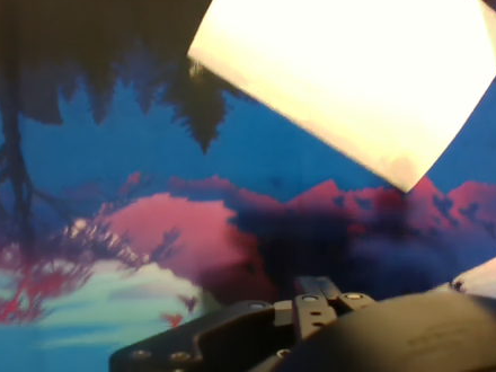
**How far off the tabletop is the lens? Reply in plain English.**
The lens's height over the tabletop is 42.0 cm.

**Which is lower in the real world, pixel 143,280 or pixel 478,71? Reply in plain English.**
Of pixel 143,280 and pixel 478,71, pixel 143,280 is lower.

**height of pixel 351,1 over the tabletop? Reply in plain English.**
Relative to the tabletop, the height of pixel 351,1 is 1.5 cm.

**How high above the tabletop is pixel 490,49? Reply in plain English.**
Relative to the tabletop, the height of pixel 490,49 is 3.2 cm.

